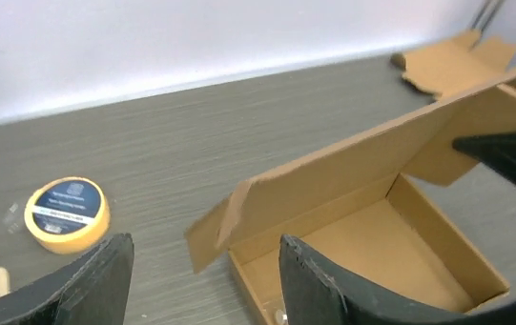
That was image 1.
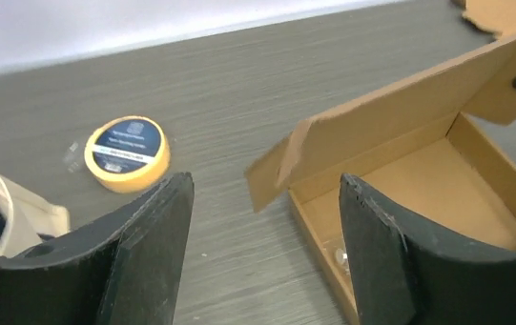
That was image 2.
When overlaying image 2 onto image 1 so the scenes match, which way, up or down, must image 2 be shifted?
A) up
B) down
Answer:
B)
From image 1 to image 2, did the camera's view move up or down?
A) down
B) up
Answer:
A)
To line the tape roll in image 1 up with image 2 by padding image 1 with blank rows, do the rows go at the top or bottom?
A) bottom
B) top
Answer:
A)
